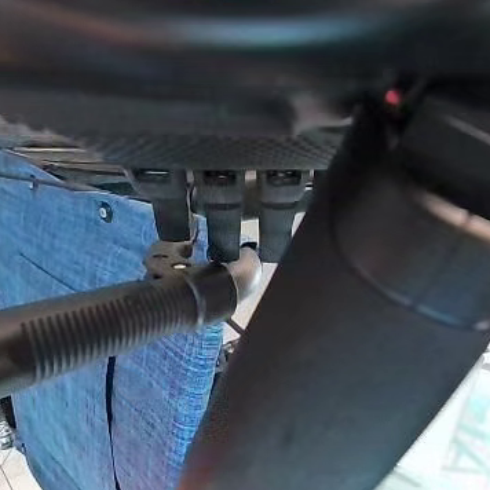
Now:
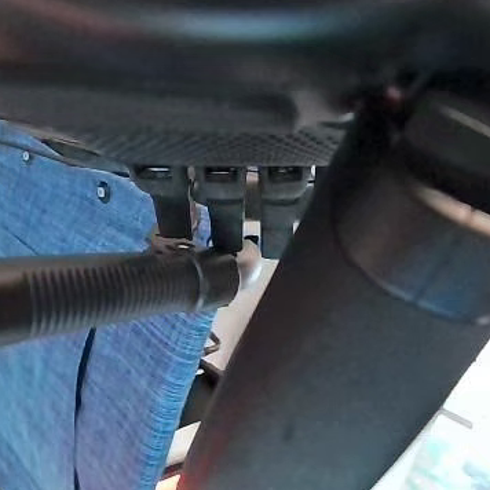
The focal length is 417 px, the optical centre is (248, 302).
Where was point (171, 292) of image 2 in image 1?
[169, 316]
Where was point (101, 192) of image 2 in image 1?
[103, 212]
